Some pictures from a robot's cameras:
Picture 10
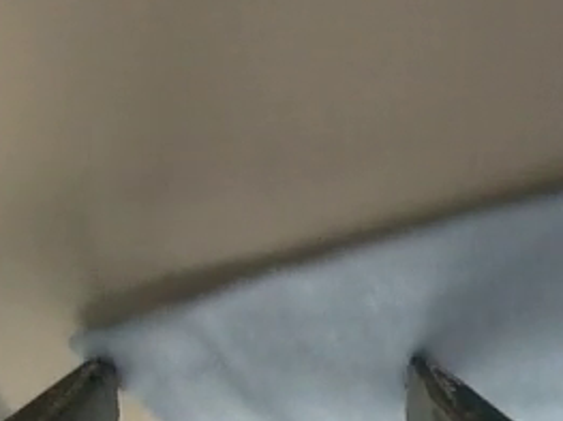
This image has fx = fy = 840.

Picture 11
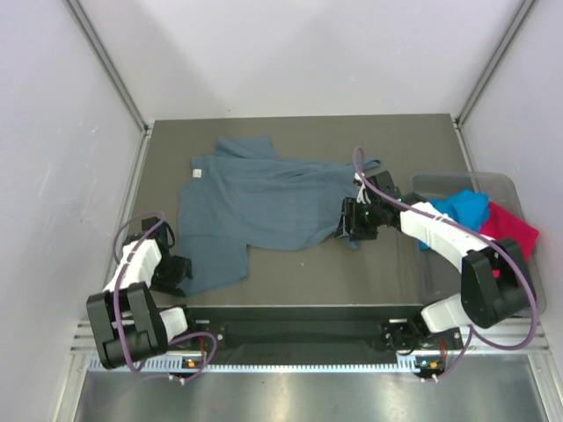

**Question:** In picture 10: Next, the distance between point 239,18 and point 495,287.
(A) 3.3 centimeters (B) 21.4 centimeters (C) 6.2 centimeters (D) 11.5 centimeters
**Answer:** (C)

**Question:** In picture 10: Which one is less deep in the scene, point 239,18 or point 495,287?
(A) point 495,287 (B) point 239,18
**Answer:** (B)

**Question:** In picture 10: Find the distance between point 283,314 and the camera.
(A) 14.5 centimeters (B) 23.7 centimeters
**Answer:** (A)

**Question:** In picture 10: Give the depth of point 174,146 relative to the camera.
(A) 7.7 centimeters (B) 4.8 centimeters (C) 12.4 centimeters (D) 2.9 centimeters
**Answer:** (C)

